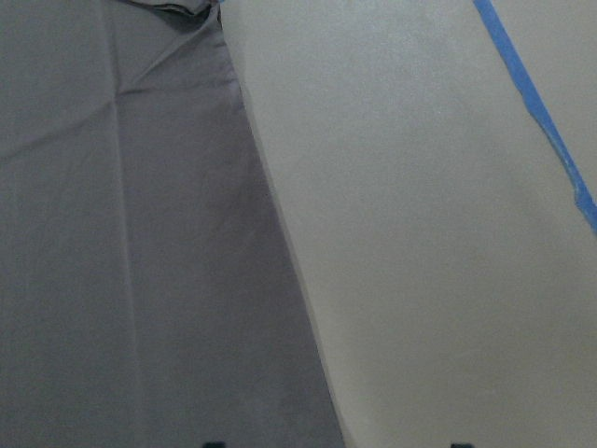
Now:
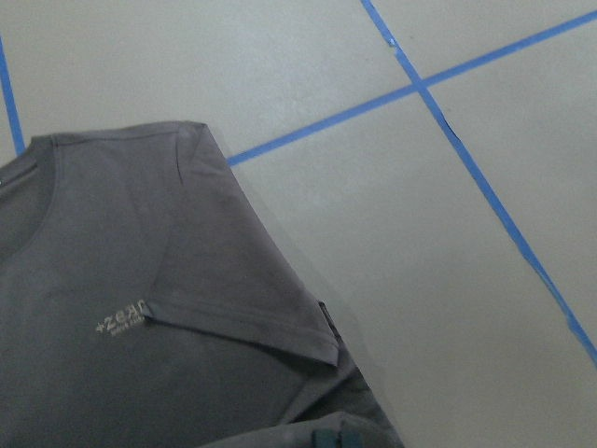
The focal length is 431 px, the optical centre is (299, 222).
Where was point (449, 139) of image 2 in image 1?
out of view
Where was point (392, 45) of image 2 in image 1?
out of view
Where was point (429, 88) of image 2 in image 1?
out of view
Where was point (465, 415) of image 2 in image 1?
[357, 229]
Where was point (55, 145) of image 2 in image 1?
out of view
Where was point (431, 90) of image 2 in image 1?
out of view
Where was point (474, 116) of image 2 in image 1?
out of view
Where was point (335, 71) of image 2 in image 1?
out of view
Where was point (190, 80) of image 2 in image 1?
out of view
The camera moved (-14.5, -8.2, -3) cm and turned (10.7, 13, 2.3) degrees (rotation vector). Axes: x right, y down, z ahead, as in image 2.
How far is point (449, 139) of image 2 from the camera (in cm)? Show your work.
In image 1: out of view, so can't triangulate
Depth ≈ 39.9 cm
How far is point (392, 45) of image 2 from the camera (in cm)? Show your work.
In image 1: out of view, so can't triangulate
Depth ≈ 44.6 cm
